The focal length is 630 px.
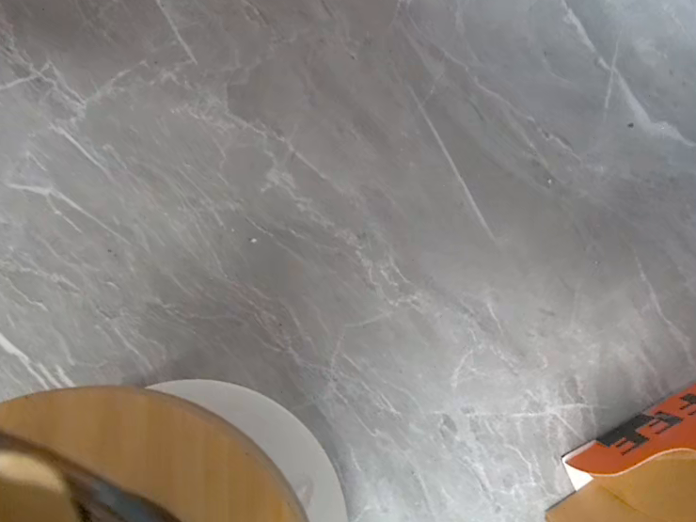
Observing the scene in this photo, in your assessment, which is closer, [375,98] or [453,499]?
[453,499]

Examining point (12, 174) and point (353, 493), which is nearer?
point (353, 493)

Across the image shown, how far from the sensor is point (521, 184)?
24.6 centimetres

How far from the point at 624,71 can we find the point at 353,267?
0.131 meters

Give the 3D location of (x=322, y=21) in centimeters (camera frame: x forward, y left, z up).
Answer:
(25.9, 0.7, 8.3)

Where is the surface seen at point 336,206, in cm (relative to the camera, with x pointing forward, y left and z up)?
(24.9, 0.3, 1.8)

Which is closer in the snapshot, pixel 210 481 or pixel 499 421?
pixel 210 481

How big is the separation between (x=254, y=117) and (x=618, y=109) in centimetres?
14.1

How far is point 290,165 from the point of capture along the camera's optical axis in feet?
0.827

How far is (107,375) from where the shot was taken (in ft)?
0.807

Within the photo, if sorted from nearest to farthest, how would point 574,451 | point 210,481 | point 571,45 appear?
point 210,481 < point 574,451 < point 571,45

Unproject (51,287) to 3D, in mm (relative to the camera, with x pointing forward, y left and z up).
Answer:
(251, 103, -11)

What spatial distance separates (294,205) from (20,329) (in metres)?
0.105

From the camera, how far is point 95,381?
0.246 metres

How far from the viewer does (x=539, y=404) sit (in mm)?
234

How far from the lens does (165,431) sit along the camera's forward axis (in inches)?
5.69

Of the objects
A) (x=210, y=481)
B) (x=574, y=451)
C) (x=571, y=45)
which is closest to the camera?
(x=210, y=481)

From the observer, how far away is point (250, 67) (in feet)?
0.846

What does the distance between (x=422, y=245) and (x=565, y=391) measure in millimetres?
77

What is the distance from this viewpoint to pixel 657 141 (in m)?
0.245

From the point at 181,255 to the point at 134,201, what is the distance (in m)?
0.024

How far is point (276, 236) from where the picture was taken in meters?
0.249

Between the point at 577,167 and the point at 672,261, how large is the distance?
5.2 centimetres
